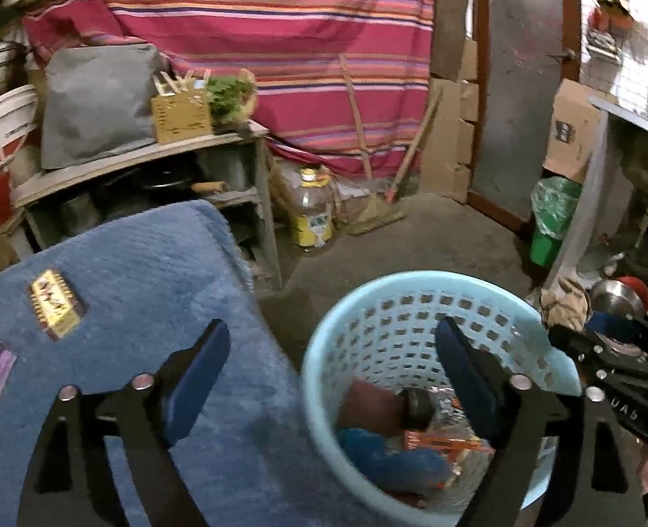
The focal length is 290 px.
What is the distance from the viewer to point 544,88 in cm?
86.2

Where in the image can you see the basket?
(326, 337)

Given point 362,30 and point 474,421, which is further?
point 362,30

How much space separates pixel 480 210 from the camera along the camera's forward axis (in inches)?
57.77

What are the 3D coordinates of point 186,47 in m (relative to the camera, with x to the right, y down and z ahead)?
(-0.497, -0.752, 0.749)

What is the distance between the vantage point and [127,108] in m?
0.564

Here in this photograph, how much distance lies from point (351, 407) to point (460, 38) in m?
1.682

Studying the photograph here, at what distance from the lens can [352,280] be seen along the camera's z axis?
1071 mm

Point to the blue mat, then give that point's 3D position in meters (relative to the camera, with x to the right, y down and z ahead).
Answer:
(116, 275), at (-0.252, 0.019, 0.294)

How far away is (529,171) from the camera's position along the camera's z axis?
3.689 feet

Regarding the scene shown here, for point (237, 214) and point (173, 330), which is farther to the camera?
point (237, 214)

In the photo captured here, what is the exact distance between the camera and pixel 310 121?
1.166 meters

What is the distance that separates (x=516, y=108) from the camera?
1.042 m

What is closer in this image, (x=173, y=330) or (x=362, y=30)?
(x=173, y=330)

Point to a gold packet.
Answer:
(55, 306)

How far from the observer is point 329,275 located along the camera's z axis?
1.091 m

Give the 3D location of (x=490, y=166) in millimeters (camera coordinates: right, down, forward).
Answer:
(882, -501, 1319)

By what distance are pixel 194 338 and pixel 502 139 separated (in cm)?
154.7

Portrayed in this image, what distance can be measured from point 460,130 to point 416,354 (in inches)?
57.49

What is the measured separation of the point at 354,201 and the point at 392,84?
624 mm
